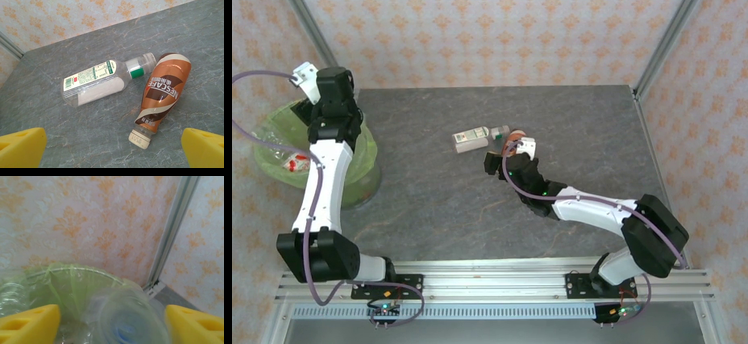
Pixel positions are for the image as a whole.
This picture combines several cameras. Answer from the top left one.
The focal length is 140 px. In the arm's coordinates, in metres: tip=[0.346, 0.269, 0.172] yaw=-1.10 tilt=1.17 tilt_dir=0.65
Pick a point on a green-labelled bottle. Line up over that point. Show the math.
Green-labelled bottle: at (94, 82)
Spot straight below the gripper: (154, 166)
Error right in the picture ≈ -0.078 m
Error up in the picture ≈ 0.138 m
Picture right, in the arm's axes = (cos(yaw), sin(yaw)) = (cos(-1.10), sin(-1.10)) = (0.454, -0.891)
Picture up, in the arm's axes = (-sin(yaw), cos(yaw)) = (0.891, 0.454)
Move = error right · picture right + error up · picture up = -0.078 · (0.454, -0.891) + 0.138 · (0.891, 0.454) = (0.088, 0.132) m
Target = tip + move = (0.346, 0.269) + (0.088, 0.132) = (0.434, 0.401) m
Distance to move = √(0.088² + 0.132²) = 0.159 m
Already lined up (within 0.02 m)? 0.159 ≥ 0.02, so no
